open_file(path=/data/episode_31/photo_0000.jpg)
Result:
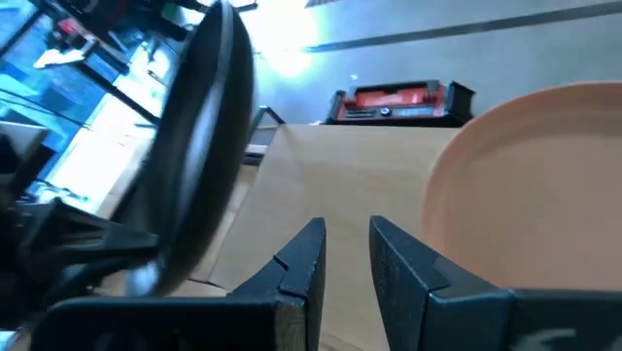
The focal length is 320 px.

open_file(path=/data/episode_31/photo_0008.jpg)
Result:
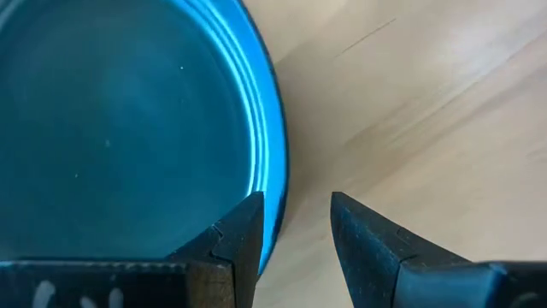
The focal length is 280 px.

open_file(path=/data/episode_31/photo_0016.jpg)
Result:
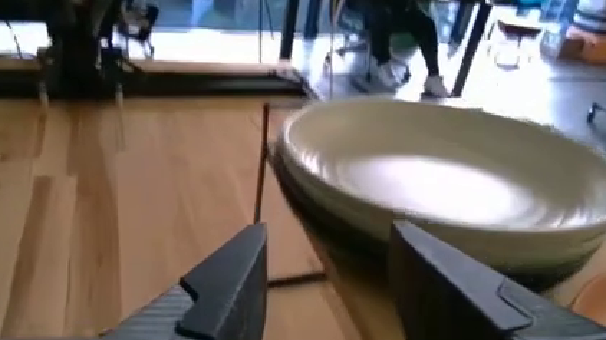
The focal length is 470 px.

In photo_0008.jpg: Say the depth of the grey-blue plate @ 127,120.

around 14 cm

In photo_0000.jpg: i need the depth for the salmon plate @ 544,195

around 22 cm

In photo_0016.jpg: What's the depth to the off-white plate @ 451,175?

around 33 cm

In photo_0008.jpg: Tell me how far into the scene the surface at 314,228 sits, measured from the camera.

around 13 cm

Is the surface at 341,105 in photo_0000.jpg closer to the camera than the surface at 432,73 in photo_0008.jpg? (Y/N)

N

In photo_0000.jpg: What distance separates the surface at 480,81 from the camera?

around 150 cm

